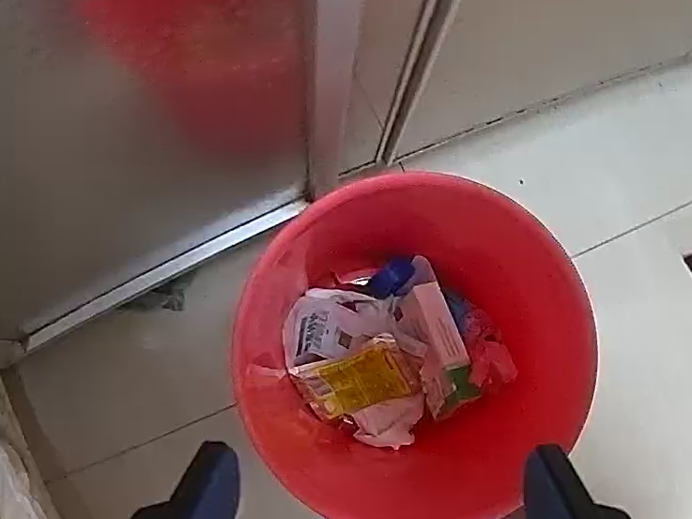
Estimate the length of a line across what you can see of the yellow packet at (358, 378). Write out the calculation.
True size ≈ 8.9 cm
Opposite edges: (306, 398), (407, 361)
Size in the image = √((407 - 306)² + (398 - 361)²) = 108 px
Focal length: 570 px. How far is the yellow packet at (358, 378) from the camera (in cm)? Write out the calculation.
Depth = focal length × true size / size in the image = 570 × 8.9 / 108 = 47.0 cm
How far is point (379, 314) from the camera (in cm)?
47.5
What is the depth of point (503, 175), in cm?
57.0
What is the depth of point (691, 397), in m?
0.579
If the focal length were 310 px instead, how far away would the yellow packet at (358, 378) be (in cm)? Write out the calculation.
Depth = focal length × true size / size in the image = 310 × 8.9 / 108 = 25.5 cm
